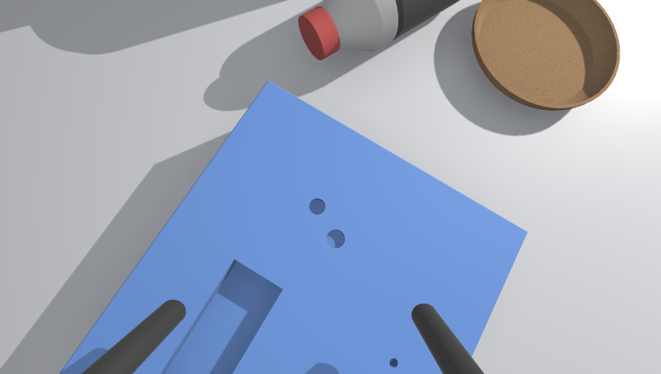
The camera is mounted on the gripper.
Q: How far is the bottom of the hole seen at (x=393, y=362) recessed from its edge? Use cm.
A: 0.8
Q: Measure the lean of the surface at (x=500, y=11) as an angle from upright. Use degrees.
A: 90
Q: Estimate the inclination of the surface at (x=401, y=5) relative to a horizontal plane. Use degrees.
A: 49
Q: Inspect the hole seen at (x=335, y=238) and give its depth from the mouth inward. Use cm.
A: 0.3
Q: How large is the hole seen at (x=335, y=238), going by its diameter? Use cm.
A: 1.0
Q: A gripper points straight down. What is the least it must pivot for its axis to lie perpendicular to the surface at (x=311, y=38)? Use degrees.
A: 90
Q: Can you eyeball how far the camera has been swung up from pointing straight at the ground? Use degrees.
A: 12
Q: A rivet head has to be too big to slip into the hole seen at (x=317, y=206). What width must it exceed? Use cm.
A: 0.9
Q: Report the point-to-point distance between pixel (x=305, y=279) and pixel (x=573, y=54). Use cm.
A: 26.4
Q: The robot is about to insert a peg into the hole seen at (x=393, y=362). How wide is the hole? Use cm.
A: 0.4
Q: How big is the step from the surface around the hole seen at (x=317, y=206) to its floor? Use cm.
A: 0.4
